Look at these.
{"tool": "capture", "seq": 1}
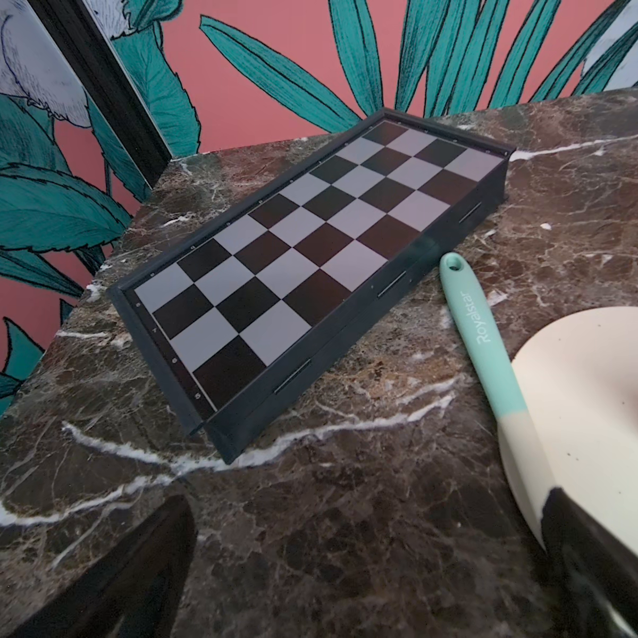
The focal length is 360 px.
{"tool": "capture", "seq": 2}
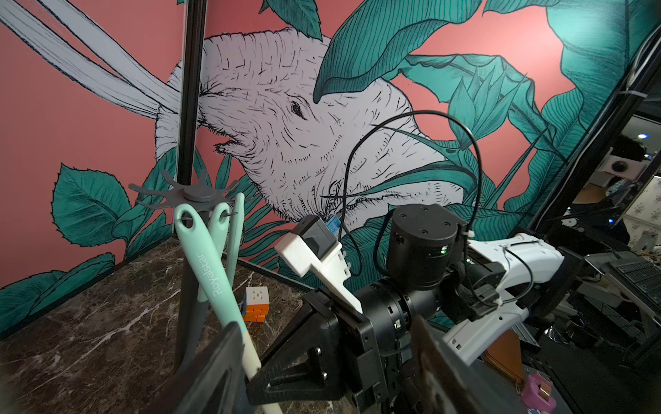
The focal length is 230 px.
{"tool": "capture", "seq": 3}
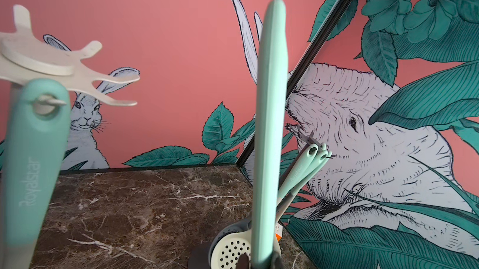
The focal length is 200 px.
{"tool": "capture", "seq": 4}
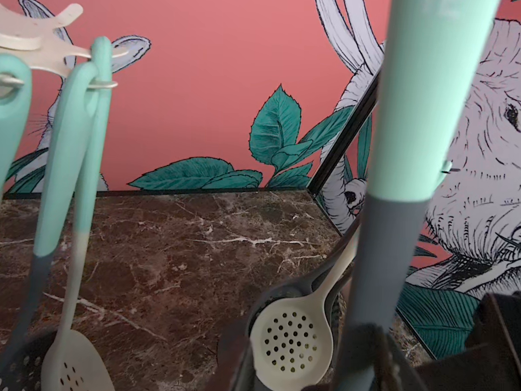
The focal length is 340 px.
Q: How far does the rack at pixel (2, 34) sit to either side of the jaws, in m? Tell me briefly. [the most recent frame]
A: Looks like 0.119 metres to the left.
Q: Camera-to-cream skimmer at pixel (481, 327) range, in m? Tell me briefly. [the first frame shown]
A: I'd estimate 0.189 metres.
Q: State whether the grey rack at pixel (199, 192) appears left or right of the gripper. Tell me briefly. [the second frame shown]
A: Left, judging by the image.
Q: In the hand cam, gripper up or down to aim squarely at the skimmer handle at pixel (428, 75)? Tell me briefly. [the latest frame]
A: Move the hand up.
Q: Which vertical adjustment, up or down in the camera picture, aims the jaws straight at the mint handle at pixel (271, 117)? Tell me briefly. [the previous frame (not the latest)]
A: Shift up.
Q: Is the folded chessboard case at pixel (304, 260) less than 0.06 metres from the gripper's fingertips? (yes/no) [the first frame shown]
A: no
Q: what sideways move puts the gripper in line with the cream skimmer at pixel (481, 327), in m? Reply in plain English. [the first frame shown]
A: Roughly 0.061 metres to the right for the cream skimmer at pixel (481, 327).
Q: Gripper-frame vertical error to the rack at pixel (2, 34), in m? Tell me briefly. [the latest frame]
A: 0.070 metres up in the tool frame.
